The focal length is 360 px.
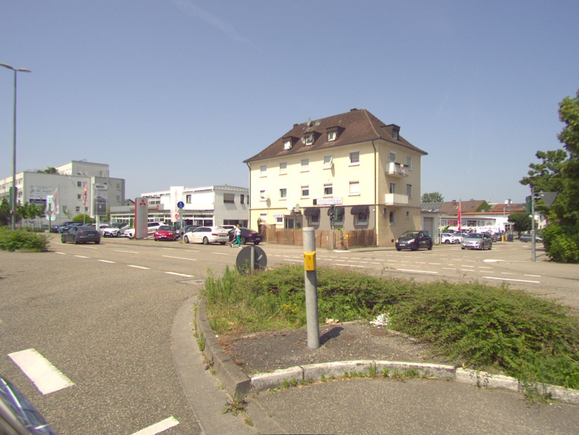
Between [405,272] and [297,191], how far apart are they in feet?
89.5

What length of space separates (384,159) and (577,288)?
24.9 metres

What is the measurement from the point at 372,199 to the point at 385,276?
72.4 feet

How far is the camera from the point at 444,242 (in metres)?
49.0

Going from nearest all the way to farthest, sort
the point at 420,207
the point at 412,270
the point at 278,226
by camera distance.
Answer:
the point at 412,270, the point at 420,207, the point at 278,226

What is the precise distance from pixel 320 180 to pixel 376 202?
7133mm

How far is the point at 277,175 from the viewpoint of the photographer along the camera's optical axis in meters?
42.2

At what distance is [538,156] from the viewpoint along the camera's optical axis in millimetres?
36956

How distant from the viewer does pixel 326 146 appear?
122ft

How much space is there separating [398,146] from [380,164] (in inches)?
126

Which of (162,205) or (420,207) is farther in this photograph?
(162,205)

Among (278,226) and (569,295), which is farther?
(278,226)

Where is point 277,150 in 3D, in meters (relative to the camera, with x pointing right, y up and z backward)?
(-1.47, 7.86, -43.85)

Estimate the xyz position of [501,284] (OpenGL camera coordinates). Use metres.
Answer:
(6.23, -1.89, -10.45)

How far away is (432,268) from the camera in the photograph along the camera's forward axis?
49.3ft

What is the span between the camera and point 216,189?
2015 inches

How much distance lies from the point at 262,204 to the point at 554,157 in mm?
31367

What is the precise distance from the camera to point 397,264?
1672 centimetres

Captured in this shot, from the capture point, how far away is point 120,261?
15.6 meters

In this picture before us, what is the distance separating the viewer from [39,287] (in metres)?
8.58

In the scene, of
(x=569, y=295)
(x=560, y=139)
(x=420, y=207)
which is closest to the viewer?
(x=569, y=295)

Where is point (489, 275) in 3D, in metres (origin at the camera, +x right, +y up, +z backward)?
(7.07, -1.98, -12.60)

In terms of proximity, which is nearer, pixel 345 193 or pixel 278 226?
pixel 345 193
